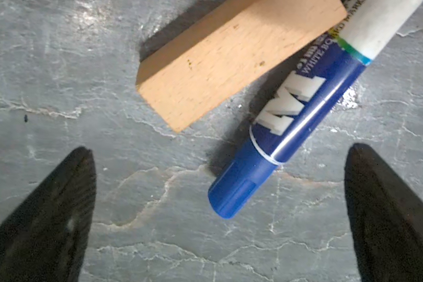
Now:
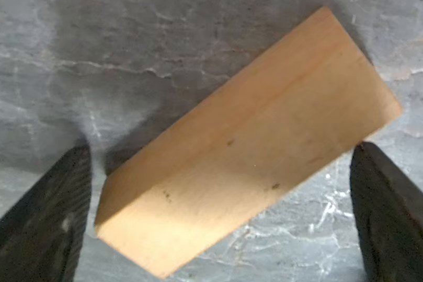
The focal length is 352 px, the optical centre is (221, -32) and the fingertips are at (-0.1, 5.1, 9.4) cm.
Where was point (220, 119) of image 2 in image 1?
[227, 13]
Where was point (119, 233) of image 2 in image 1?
[153, 91]
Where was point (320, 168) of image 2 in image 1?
[293, 52]
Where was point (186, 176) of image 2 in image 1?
[204, 49]
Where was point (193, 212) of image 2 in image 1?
[205, 79]
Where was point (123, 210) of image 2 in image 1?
[158, 73]
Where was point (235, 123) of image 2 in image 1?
[237, 13]
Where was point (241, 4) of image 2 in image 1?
out of view
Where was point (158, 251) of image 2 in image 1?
[178, 109]
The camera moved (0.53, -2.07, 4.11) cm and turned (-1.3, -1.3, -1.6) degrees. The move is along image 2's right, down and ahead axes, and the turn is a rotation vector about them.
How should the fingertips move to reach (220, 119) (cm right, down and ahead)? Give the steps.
Same point in image 1: (227, 13)
Lens distortion: small
Corrected for the turn = (227, 13) rotated by (1.3, 1.3, 1.6) degrees = (234, 5)
Disparity in y = 5 - 119 = -114 px
Pixels from centre = 5 - (-32) = 37 px
Depth = (focal length · move down - pixels from centre · move ahead) / disparity = (352 · (-2.07) - 37 · 4.11) / (-114) = (-728.64 - 152.07) / (-114) = -880.71 / (-114) = 7.7 cm
Right of the camera ≈ 0.0 cm
Down from the camera ≈ 3.1 cm
Offset = (right, down, depth) - fingertips = (0.0, 3.1, 7.7) - (-0.1, 5.1, 9.4) = (0.1, -2.0, -1.7) cm
If I closed now, would that point be between the fingertips? no
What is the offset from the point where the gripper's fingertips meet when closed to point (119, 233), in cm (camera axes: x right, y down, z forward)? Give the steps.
Same point in image 1: (153, 91)
Lens distortion: small
Corrected for the turn = (153, 91) rotated by (1.3, 1.3, 1.6) degrees = (158, 80)
Disparity in y = 80 - 233 = -153 px
Pixels from centre = 80 - (-32) = 112 px
Depth = (focal length · move down - pixels from centre · move ahead) / disparity = (352 · (-2.07) - 112 · 4.11) / (-153) = (-728.64 - 460.32) / (-153) = -1188.96 / (-153) = 7.8 cm
Right of the camera ≈ -2.2 cm
Down from the camera ≈ 5.5 cm
Offset = (right, down, depth) - fingertips = (-2.2, 5.5, 7.8) - (-0.1, 5.1, 9.4) = (-2.1, 0.4, -1.6) cm
If I closed now, would that point be between the fingertips? maybe
